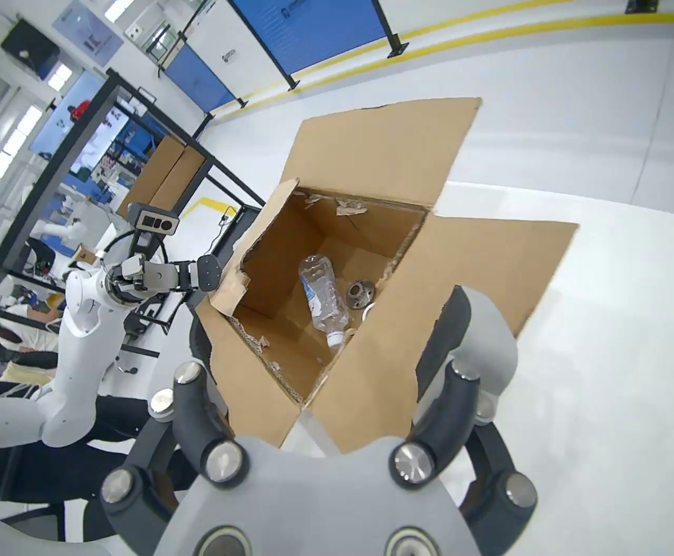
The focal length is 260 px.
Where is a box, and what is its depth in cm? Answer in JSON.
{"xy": [364, 178], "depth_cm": 31.3}
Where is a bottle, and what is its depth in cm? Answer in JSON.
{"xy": [328, 309], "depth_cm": 43.5}
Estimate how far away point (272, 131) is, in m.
2.506
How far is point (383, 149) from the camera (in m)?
0.303
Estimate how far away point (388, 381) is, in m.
0.203
